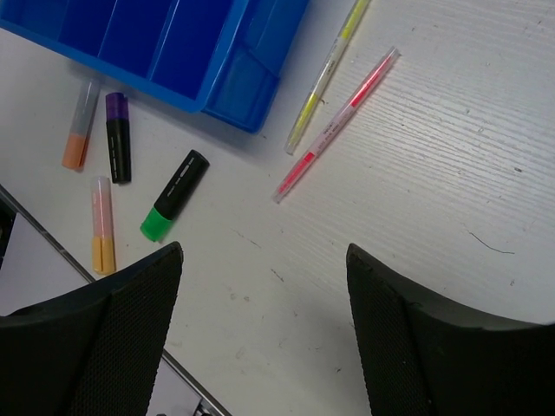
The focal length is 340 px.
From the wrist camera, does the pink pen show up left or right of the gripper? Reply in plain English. The pink pen lies to the gripper's right.
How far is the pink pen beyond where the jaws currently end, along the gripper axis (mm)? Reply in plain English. In the gripper's forward direction, the gap from the tips to the pink pen measures 147 mm.
